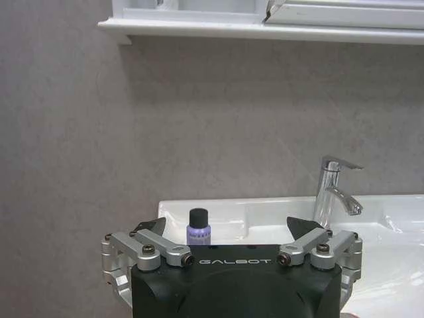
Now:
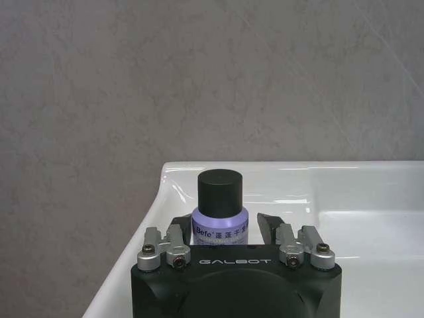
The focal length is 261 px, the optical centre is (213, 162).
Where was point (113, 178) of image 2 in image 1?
[125, 211]
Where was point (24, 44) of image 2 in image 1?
[75, 133]
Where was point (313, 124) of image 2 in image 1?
[244, 178]
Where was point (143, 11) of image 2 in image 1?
[150, 118]
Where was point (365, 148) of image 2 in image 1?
[273, 190]
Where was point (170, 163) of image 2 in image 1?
[163, 201]
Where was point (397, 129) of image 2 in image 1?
[288, 180]
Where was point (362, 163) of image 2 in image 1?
[271, 198]
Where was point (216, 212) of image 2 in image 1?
[197, 226]
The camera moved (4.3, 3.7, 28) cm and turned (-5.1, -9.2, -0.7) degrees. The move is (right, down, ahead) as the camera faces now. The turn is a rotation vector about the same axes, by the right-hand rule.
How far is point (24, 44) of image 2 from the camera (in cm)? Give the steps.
Match in image 1: (75, 133)
Lens distortion: small
With the camera's turn undone = (75, 133) rotated by (5.1, 9.2, 0.7) degrees = (124, 111)
Disparity in x = 124 − 24 = 100 px
Pixels from centre = 124 − 213 = -89 px
Depth = (focal length × move right − pixels from centre × move ahead) ÷ disparity = (261 × 4.3 − (-89) × 28) ÷ 100 = (1122.3 − (-2492)) ÷ 100 = 3614.3 ÷ 100 = 36.1 cm
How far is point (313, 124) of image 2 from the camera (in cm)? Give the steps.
Match in image 1: (244, 178)
Lens distortion: small
With the camera's turn undone = (244, 178) rotated by (5.1, 9.2, 0.7) degrees = (288, 155)
Disparity in y = 155 − 124 = 31 px
Pixels from centre = 155 − 162 = -7 px
Depth = (focal length × move down − pixels from centre × move ahead) ÷ disparity = (261 × 3.7 − (-7) × 28) ÷ 31 = (965.7 − (-196)) ÷ 31 = 1161.7 ÷ 31 = 37.5 cm
